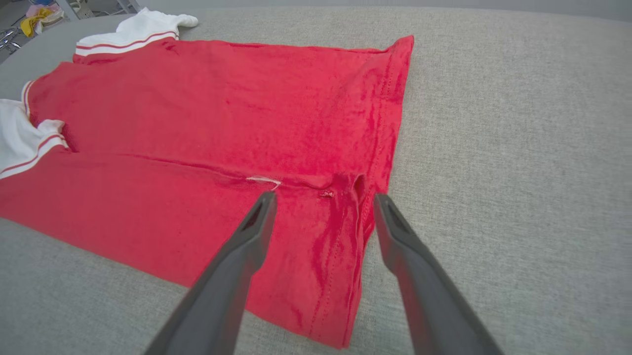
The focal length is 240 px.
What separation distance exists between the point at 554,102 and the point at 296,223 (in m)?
0.23

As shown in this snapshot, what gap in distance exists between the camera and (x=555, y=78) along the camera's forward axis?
0.20 m

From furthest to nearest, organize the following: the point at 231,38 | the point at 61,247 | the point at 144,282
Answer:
1. the point at 231,38
2. the point at 61,247
3. the point at 144,282

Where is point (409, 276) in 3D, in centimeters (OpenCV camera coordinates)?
(2.8, 3.0, 7.2)

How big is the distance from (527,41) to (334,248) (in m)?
0.27

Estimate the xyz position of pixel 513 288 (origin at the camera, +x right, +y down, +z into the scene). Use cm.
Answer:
(11.4, 6.4, 13.5)

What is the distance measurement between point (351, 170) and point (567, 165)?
0.490 feet

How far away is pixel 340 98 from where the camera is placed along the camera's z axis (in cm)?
20.4

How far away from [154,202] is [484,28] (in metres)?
0.35

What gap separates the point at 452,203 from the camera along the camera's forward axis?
6.31 inches

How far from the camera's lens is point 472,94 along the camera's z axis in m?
0.20

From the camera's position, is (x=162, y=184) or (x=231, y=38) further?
(x=231, y=38)

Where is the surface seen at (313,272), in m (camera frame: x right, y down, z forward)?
(-0.001, 0.060, 0.151)

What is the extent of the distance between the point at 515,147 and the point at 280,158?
0.17 meters

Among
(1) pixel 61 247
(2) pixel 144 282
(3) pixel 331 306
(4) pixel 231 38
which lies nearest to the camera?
(3) pixel 331 306

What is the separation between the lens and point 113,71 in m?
0.29

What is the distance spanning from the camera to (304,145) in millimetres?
194

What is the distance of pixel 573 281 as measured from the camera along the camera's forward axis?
0.434 ft

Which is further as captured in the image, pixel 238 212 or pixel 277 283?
pixel 238 212

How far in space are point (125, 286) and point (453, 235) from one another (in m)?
0.23

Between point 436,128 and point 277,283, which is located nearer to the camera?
point 277,283

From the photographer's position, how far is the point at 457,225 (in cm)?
15.4

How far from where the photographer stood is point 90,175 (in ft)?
0.72
